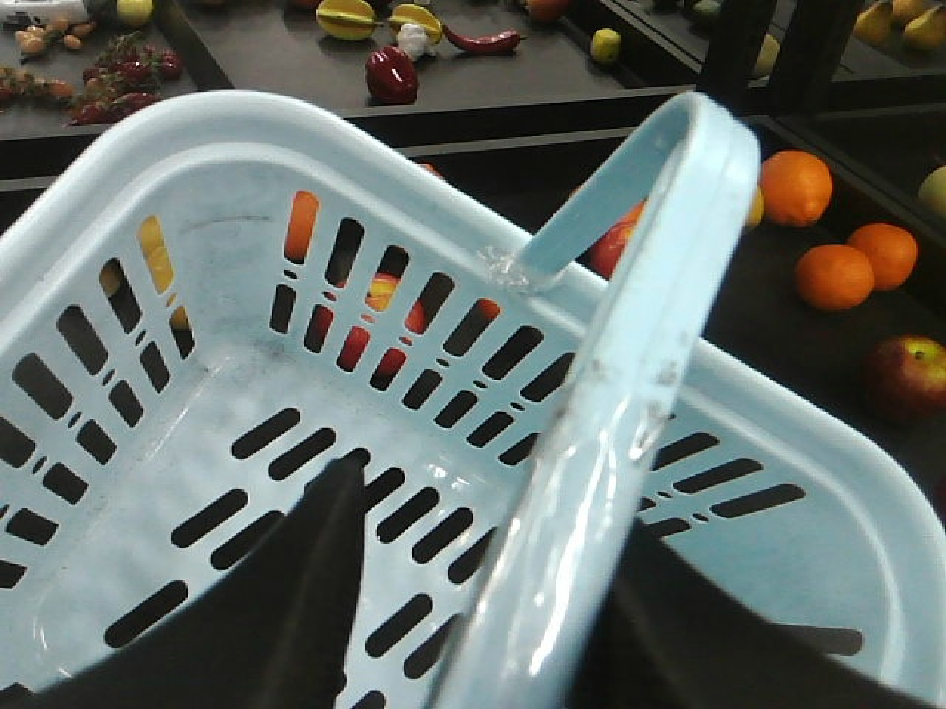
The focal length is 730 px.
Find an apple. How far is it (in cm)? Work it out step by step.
Location: (905, 368)
Endpoints: (904, 336), (904, 423)
Size in pixels = 423 − 336 = 87 px
True size ≈ 7.7 cm
Depth = focal length × true size ÷ size in pixels = 730 × 7.7 ÷ 87 = 64.6 cm
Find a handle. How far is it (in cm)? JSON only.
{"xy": [518, 650], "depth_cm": 8.1}
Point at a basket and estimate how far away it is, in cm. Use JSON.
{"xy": [175, 406], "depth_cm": 31.4}
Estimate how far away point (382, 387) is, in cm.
32.7
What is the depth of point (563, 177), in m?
0.934
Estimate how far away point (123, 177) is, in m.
0.205
